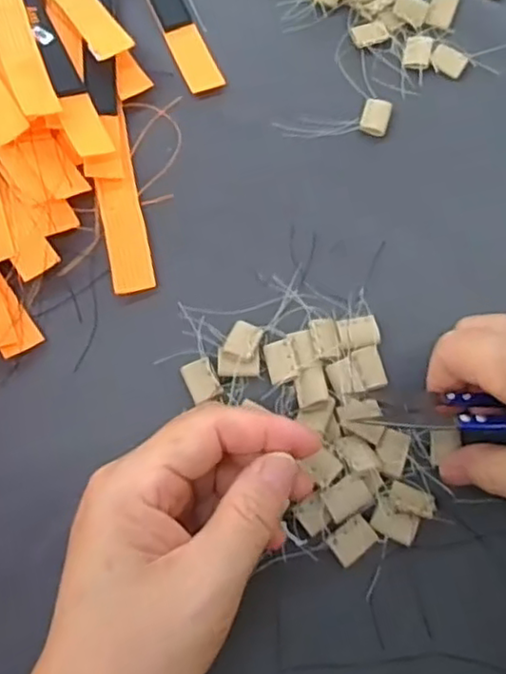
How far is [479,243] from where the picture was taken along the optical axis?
1.101 feet

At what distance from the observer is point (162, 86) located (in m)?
0.36

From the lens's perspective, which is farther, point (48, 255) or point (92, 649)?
point (48, 255)

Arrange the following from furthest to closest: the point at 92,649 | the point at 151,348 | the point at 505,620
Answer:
the point at 151,348, the point at 505,620, the point at 92,649

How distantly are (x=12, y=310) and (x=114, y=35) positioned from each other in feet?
0.53

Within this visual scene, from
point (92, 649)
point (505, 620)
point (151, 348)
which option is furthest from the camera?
point (151, 348)

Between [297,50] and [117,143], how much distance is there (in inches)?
4.58

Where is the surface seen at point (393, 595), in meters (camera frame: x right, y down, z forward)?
(0.061, 0.111, 0.291)

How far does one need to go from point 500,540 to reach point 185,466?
15.2 cm

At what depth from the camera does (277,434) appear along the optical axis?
0.25 m

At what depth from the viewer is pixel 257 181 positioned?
1.131 ft

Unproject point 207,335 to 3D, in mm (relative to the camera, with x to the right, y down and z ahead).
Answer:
(-22, -1, 324)

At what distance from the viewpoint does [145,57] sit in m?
0.36

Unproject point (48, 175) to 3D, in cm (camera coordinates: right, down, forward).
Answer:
(-10.7, -8.5, 33.5)

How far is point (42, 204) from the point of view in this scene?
328mm

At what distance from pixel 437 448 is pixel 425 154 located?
0.16 m

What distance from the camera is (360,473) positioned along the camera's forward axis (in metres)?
0.29

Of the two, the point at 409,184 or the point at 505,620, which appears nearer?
the point at 505,620

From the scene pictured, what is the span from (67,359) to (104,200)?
8.5cm

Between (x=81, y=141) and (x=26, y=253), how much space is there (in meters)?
0.07

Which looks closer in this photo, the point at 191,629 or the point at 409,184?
the point at 191,629

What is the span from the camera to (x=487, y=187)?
1.109ft

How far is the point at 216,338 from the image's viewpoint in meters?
0.32
